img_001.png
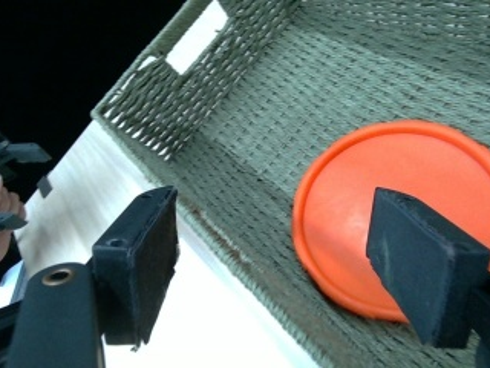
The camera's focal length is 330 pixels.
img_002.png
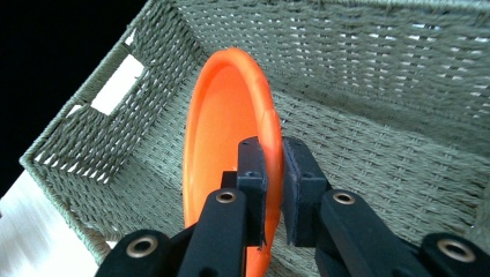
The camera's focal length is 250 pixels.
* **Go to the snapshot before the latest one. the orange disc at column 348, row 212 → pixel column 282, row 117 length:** 14 centimeters.
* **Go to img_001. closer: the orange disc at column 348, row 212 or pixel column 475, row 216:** Pixel column 475, row 216.
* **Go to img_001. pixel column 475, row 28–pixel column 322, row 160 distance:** 16 centimeters.
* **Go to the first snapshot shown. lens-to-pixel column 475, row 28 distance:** 26 centimeters.
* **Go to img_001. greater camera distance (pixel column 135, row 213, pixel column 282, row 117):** Pixel column 282, row 117.
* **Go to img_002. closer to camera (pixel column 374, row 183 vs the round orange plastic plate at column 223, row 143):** The round orange plastic plate at column 223, row 143.
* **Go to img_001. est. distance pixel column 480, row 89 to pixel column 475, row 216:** 11 centimeters.
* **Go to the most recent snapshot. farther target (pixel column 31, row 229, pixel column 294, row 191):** Pixel column 31, row 229.
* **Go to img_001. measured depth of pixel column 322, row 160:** 28 centimeters.
